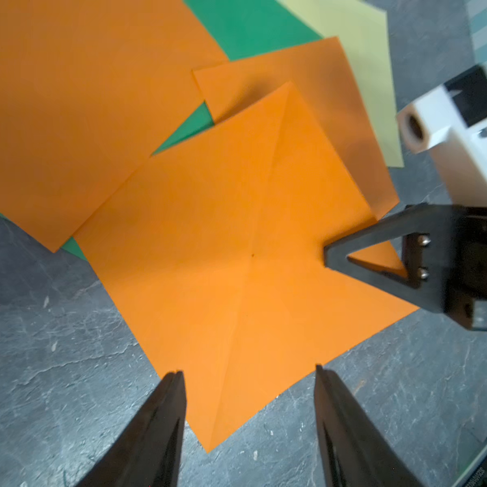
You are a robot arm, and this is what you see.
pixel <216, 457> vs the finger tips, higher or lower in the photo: lower
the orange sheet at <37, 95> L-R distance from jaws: 13cm left
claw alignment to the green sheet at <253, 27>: 1cm right, 13cm up
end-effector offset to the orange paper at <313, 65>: 7cm right, 11cm up, 26cm forward
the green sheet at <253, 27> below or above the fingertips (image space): above
